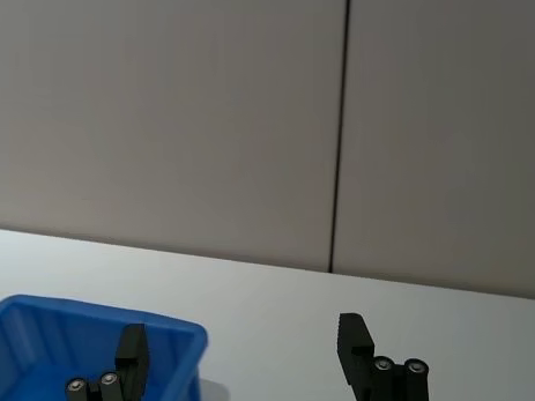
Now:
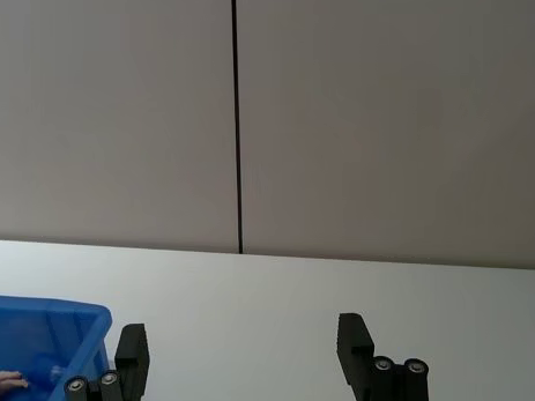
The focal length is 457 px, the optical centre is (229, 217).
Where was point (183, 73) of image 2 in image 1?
[285, 84]
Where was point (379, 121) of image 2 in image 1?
[500, 141]
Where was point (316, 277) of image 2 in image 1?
[414, 305]
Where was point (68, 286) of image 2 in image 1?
[156, 294]
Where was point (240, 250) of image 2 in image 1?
[330, 268]
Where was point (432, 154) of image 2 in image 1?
out of view
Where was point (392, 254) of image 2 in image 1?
[500, 286]
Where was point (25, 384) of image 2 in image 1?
hidden
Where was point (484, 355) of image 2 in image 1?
out of view
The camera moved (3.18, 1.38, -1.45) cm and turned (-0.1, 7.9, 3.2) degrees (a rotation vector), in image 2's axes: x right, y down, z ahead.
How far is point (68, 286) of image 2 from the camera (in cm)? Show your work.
In image 1: (156, 294)
Lens distortion: small
Without the rotation = (156, 294) rotated by (0.1, -7.9, -3.2) degrees = (94, 301)
Parallax in x = 94 - 68 = 26 px
Pixels from centre = 94 - 229 = -135 px
Depth = (focal length * move right - pixels from centre * move ahead) / parallax = (457 * 3.18 - (-135) * (-1.45)) / 26 = (1453.26 - 195.75) / 26 = 1257.51 / 26 = 48.4 cm
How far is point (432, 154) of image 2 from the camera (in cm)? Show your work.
In image 1: out of view, so can't triangulate
Depth ≈ 44.3 cm
